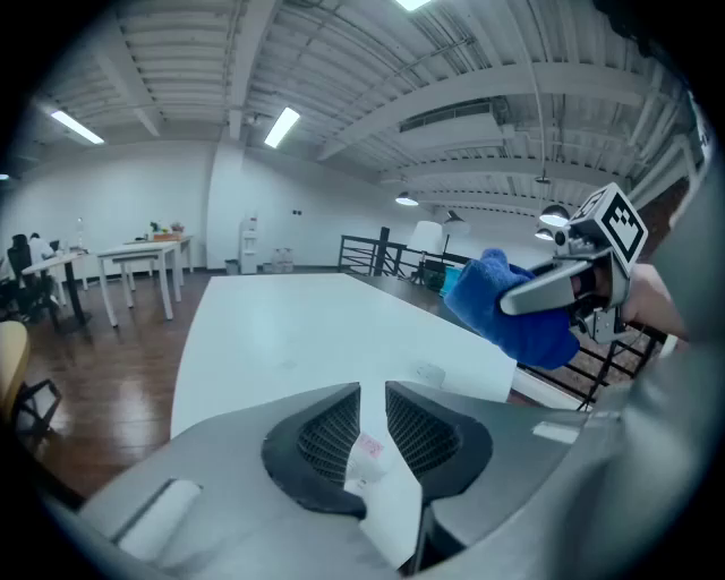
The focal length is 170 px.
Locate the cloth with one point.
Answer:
[529,337]

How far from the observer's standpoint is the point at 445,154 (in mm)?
2685

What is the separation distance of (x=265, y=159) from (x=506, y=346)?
429.1 cm

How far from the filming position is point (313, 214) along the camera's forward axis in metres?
3.664

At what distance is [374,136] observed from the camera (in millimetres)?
2495

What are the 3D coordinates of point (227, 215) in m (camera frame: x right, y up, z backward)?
(-2.593, 1.420, -2.510)

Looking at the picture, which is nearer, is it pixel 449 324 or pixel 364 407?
pixel 364 407

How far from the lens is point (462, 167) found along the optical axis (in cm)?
268.8

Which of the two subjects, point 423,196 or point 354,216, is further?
point 423,196

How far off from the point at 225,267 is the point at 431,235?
3631 mm

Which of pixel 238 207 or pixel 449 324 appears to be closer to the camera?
pixel 449 324

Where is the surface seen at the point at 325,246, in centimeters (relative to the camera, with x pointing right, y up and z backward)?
(-101.0, 113.2, -410.7)

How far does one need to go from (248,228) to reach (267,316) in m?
3.389

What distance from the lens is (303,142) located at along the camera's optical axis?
112.26 inches

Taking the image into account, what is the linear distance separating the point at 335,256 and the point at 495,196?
4629 mm

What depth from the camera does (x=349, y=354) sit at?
279mm

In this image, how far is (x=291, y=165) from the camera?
9.781 ft

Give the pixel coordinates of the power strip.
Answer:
(368, 452)

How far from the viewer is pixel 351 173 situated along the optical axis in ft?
12.438
